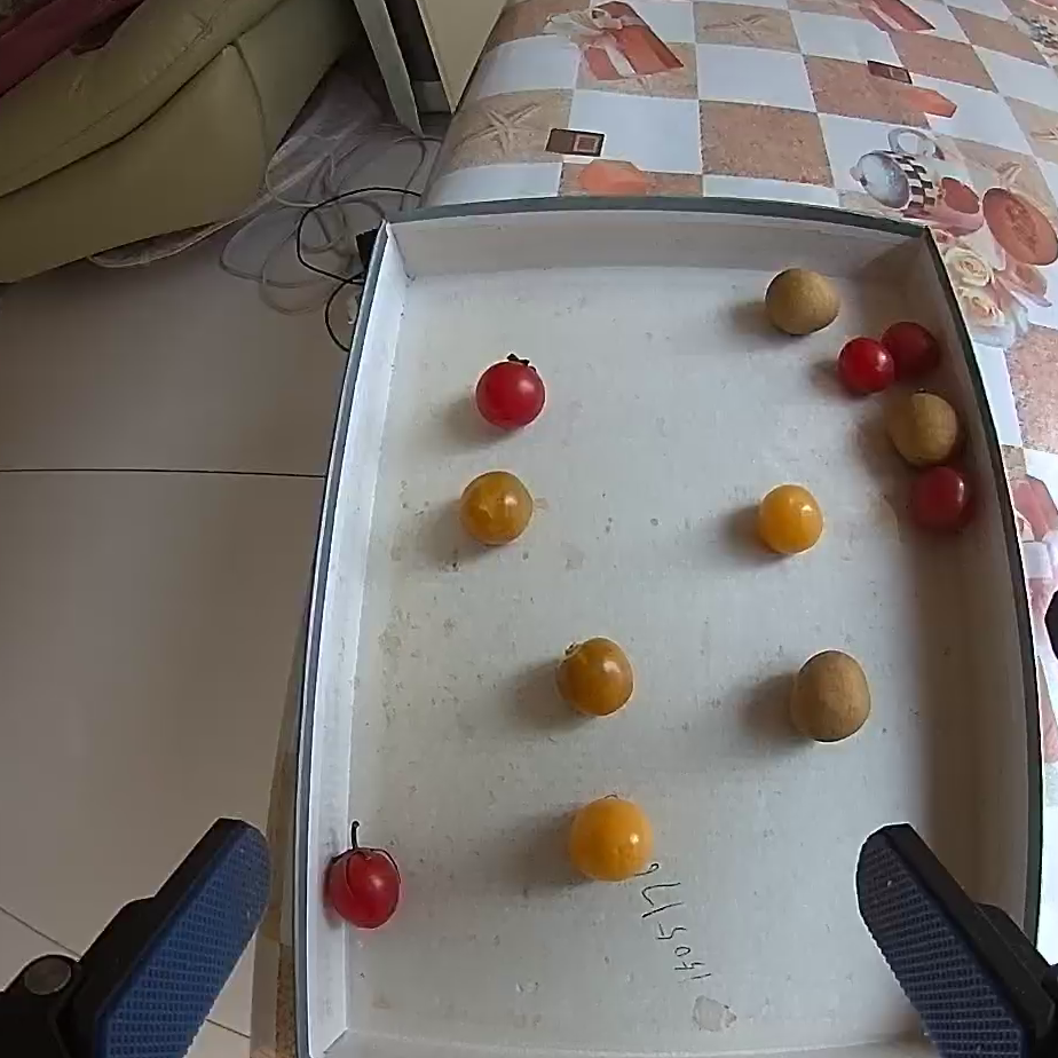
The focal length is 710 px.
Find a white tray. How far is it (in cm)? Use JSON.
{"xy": [518, 985], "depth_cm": 19.4}
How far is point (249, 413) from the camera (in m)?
0.941
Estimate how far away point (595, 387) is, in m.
0.239
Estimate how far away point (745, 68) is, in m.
0.291
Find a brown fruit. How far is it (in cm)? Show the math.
Pixel: (829, 701)
Edge pixels: (830, 650), (830, 741)
Size in pixels = 741 - 650 = 91 px
Real size ~ 2.6 cm
Distance = focal length * real size / size in pixels = 710 * 2.6 / 91 = 20.3 cm
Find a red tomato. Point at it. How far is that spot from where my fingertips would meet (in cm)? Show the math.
Where the fingertips would meet: at (558, 806), depth ~ 13.1 cm
Red tomato: at (511, 391), depth ~ 22.2 cm
Forward = object depth - fingertip depth = 22.2 - 13.1 = 9.1 cm
Right of the fingertips ~ -1.6 cm
Down from the fingertips ~ -11.0 cm
Distance = sqrt(forward**2 + right**2 + down**2) = sqrt(9.1**2 + (-1.6)**2 + (-11.0)**2) = 14.4 cm
